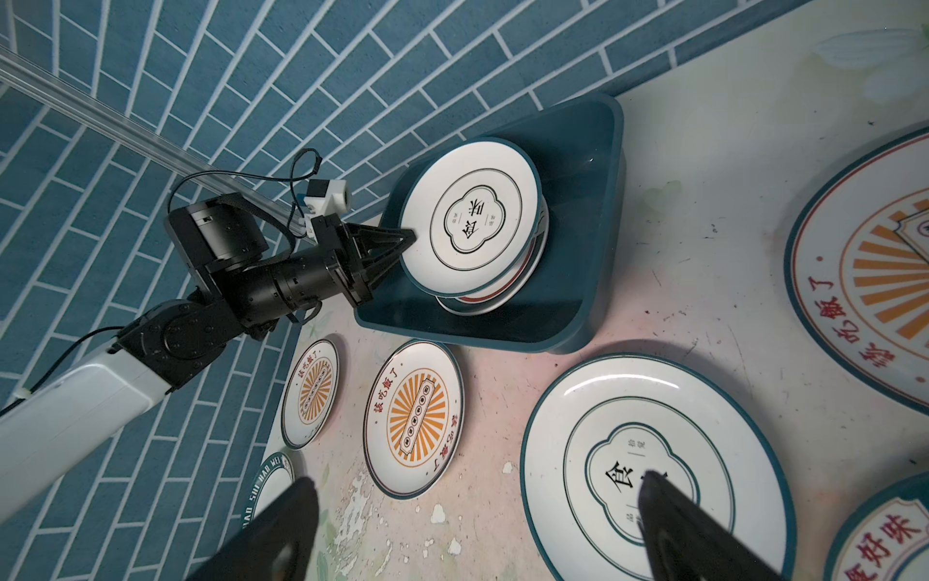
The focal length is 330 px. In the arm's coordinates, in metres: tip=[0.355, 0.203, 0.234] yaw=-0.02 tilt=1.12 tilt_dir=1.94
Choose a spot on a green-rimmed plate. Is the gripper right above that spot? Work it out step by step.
Green-rimmed plate: pixel (630, 414)
Going straight down, the gripper lands at: (652, 497)
Error right in the image ≈ -0.001 m
Error up in the image ≈ 0.056 m
Image right, in the arm's axes = (cos(yaw), sin(yaw)) = (cos(-0.02), sin(-0.02)) = (1.000, -0.020)
Image up, in the arm's axes = (-sin(yaw), cos(yaw)) = (0.020, 1.000)
Move = error right · image right + error up · image up = -0.001 · (1.000, -0.020) + 0.056 · (0.020, 1.000) = (0.000, 0.056) m
Goal = tip + move = (0.355, 0.203) + (0.000, 0.056) = (0.355, 0.259) m
Distance to move = √(0.000² + 0.056²) = 0.056 m
Lined up (within 0.02 m)? 0.056 ≥ 0.02, so no
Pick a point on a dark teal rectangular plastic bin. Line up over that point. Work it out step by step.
Dark teal rectangular plastic bin: pixel (549, 319)
Going straight down, the gripper lands at: (652, 497)
Error right in the image ≈ -0.057 m
Error up in the image ≈ 0.154 m
Image right, in the arm's axes = (cos(yaw), sin(yaw)) = (cos(-0.02), sin(-0.02)) = (1.000, -0.020)
Image up, in the arm's axes = (-sin(yaw), cos(yaw)) = (0.020, 1.000)
Move = error right · image right + error up · image up = -0.057 · (1.000, -0.020) + 0.154 · (0.020, 1.000) = (-0.054, 0.155) m
Goal = tip + move = (0.355, 0.203) + (-0.054, 0.155) = (0.301, 0.358) m
Distance to move = √((-0.054)² + 0.155²) = 0.164 m
Already lined up (within 0.02 m)? 0.164 ≥ 0.02, so no
